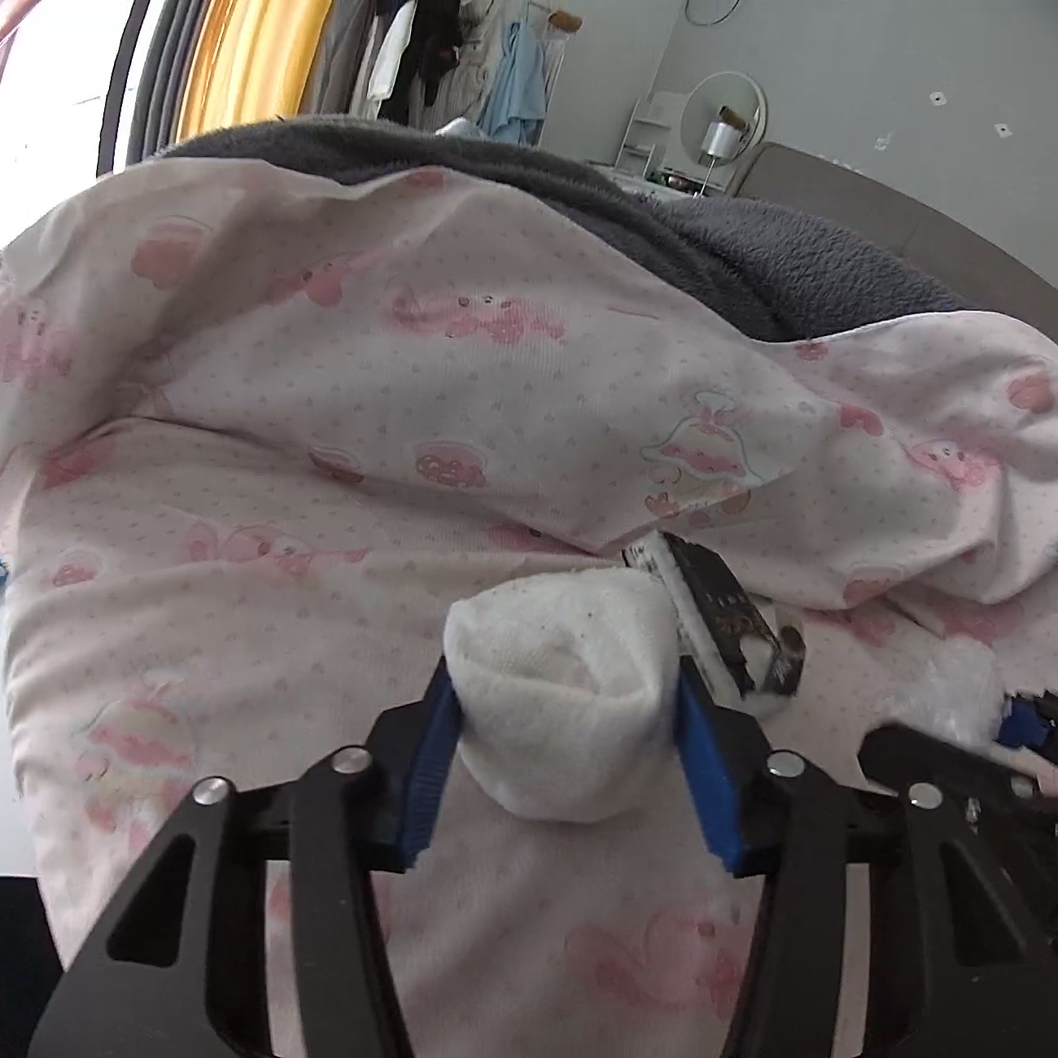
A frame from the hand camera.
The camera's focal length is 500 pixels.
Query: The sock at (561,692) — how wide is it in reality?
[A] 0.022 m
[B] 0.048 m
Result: [B]
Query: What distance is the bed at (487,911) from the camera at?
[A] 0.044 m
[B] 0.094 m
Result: [B]
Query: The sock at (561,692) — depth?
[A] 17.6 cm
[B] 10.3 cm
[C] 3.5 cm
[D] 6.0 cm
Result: [B]
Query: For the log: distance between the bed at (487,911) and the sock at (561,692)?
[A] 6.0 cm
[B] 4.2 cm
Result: [A]
